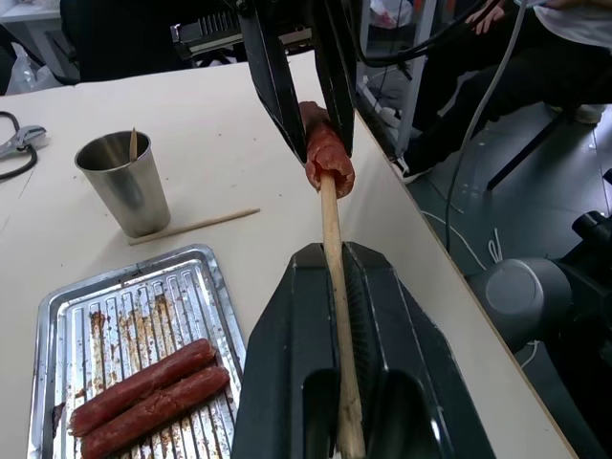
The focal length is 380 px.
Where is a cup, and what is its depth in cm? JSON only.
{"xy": [128, 185], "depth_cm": 31.1}
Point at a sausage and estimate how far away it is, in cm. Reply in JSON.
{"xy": [173, 401], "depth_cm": 22.0}
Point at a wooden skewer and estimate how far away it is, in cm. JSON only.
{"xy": [351, 445], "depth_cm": 6.5}
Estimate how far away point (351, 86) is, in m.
0.152
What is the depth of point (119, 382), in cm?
23.1
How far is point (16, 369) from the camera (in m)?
0.260
